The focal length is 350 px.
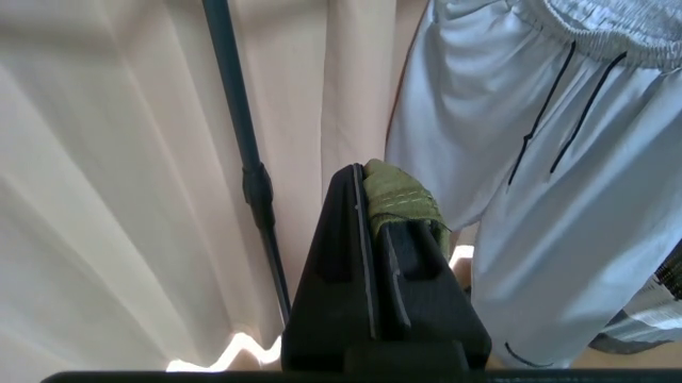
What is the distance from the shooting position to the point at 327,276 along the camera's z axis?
0.088m

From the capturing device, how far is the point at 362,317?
7.5cm

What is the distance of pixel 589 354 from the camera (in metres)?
1.016

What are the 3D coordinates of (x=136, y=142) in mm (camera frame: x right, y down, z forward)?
(-298, -73, 526)

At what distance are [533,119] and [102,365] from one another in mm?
1010

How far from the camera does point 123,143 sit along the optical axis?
506 millimetres

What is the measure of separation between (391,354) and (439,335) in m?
0.014

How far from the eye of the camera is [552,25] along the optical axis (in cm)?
42.1

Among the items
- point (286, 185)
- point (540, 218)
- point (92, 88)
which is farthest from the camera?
point (286, 185)

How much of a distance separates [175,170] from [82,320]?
0.399 m

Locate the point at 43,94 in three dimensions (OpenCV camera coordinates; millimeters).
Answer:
(-329, -109, 395)

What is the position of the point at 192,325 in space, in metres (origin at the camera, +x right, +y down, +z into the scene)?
(-0.346, 0.326, 0.846)

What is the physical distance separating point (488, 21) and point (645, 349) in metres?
1.071

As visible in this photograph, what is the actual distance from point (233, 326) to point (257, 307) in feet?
0.599

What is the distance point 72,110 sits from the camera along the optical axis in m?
0.430

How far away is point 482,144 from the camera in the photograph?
1.888 ft

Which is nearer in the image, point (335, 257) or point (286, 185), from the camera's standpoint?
point (335, 257)

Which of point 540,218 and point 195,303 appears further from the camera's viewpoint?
point 195,303

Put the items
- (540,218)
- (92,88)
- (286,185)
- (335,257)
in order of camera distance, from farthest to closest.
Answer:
(286,185) → (540,218) → (92,88) → (335,257)

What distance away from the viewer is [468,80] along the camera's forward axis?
1.687 ft

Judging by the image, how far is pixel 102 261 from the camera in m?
0.635

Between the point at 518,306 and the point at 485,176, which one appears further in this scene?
the point at 518,306

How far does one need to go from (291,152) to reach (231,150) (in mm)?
138
